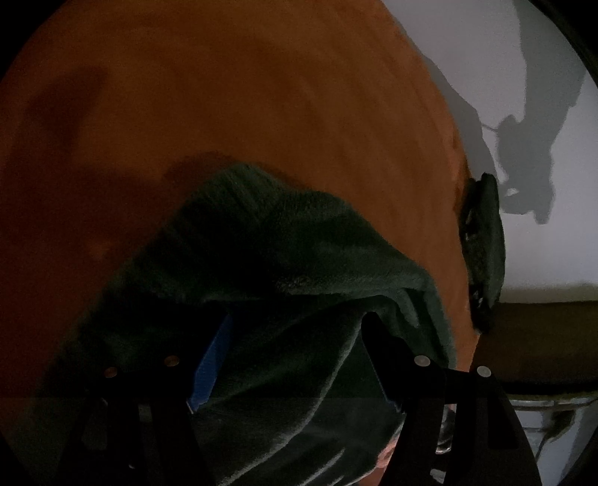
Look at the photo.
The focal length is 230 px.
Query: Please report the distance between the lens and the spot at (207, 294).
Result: 11.9 centimeters
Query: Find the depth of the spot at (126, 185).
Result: 10.5 centimeters
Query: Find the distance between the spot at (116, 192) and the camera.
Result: 10.1 centimeters
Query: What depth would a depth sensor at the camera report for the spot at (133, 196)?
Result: 10.8 centimeters
